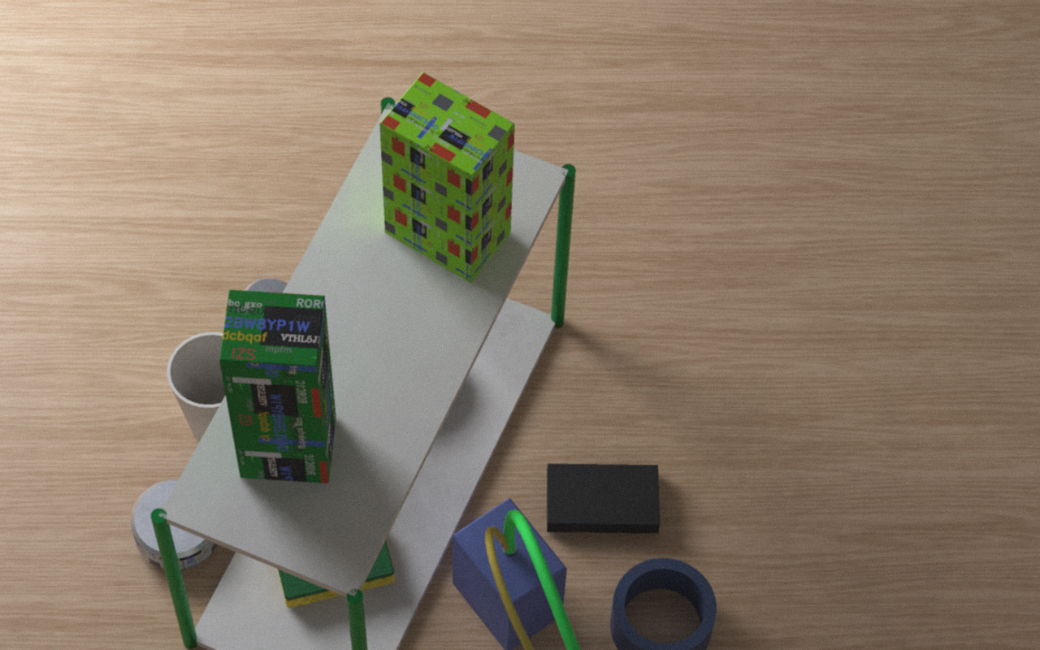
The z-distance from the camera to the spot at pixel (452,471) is 8 feet.
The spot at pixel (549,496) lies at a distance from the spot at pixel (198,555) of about 1 foot.
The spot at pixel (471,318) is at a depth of 7 feet.
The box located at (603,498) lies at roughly 8 feet from the camera.
